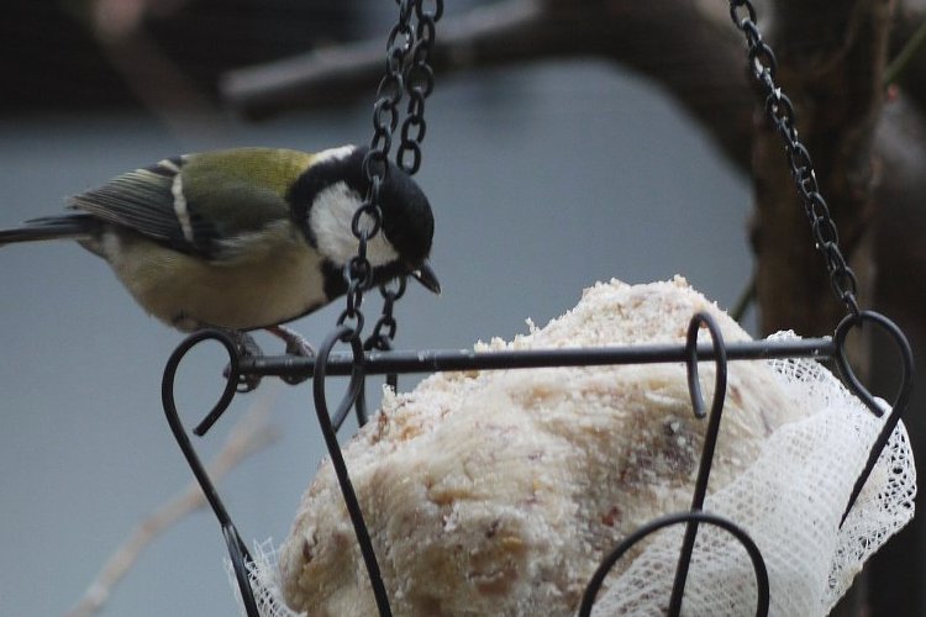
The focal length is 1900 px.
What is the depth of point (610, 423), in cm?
55.0
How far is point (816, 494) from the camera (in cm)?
55.6
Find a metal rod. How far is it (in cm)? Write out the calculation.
Position in the image: (531, 358)
Edge pixels: (240, 368), (832, 348)
Size in the image = √((832 − 240)² + (368 − 348)²) = 592 px
True size ≈ 17.1 cm
Depth = focal length × true size ÷ size in the image = 1900 × 17.1 ÷ 592 = 54.9 cm
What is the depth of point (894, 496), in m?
0.591
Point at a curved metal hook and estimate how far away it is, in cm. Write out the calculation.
Position in the image: (706, 437)
Edge pixels: (679, 612), (711, 316)
Size in the image = √((711 − 679)² + (612 − 316)²) = 298 px
True size ≈ 8.3 cm
Depth = focal length × true size ÷ size in the image = 1900 × 8.3 ÷ 298 = 52.9 cm
